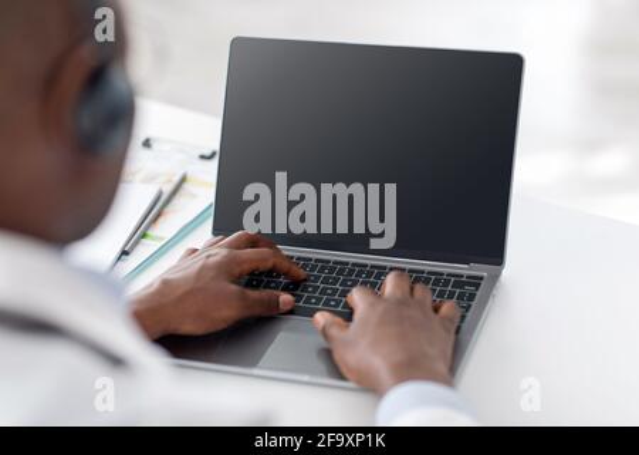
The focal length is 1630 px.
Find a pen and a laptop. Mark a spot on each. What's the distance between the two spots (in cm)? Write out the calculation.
Pen: pixel (155, 213), depth ≈ 177.2 cm
Laptop: pixel (379, 179), depth ≈ 167.9 cm
Gap in the image plane ≈ 24.2 cm
Depth gap = 177.2 − 167.9 = 9.3 cm
Total distance = √(gap in the image plane² + depth gap²) = √(24.2² + 9.3²) = 25.9 cm
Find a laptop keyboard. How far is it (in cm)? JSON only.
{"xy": [359, 273], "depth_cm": 164.7}
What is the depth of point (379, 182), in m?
1.679
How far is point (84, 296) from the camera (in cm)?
111.8
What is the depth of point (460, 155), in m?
1.654
